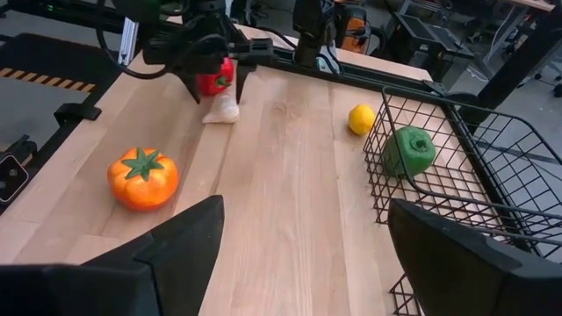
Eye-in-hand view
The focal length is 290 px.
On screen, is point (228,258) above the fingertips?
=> nope
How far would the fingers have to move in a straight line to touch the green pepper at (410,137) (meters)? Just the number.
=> 0.418
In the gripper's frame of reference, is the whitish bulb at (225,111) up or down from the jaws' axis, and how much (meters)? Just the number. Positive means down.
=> 0.039
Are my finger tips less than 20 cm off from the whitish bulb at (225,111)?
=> nope
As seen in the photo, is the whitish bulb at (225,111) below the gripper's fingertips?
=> nope
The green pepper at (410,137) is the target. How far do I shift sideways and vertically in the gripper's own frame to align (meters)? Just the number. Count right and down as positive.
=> 0.201, 0.074
